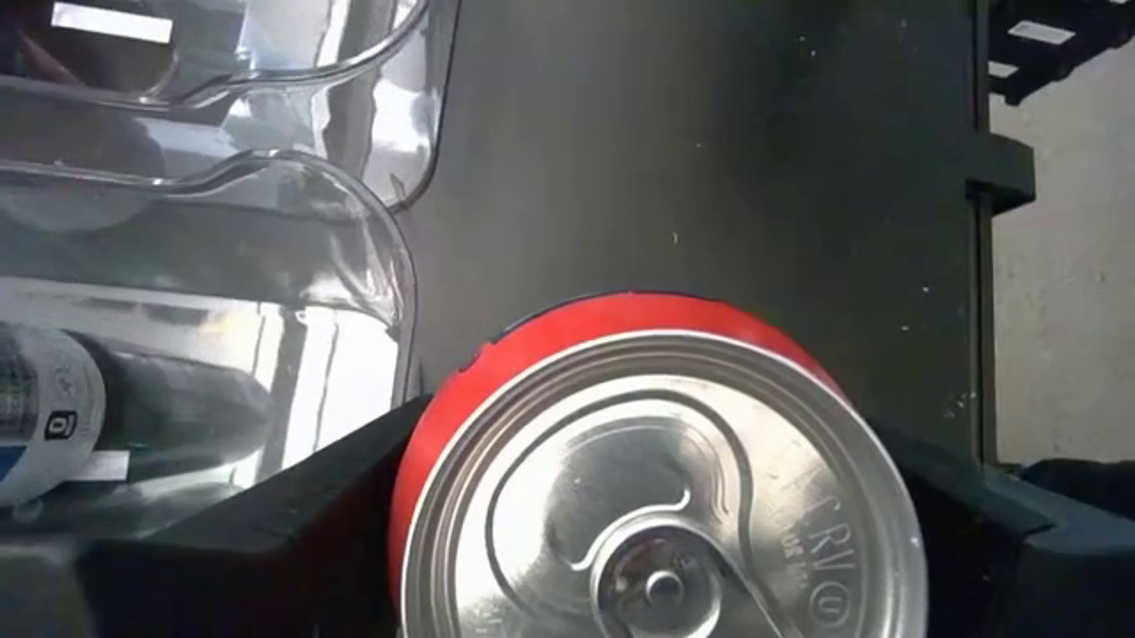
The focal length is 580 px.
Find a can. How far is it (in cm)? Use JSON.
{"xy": [651, 490], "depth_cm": 6.6}
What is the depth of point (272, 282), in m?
0.195
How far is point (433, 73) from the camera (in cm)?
21.4
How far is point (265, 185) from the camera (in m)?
0.200
